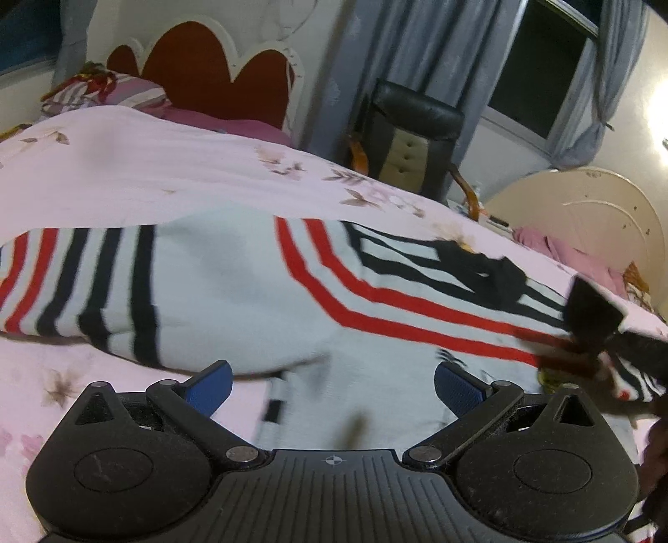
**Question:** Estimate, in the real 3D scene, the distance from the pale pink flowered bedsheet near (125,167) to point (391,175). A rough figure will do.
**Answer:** ~1.17 m

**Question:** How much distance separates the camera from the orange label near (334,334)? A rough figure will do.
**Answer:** no orange label in this image

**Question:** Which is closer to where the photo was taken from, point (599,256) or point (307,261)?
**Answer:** point (307,261)

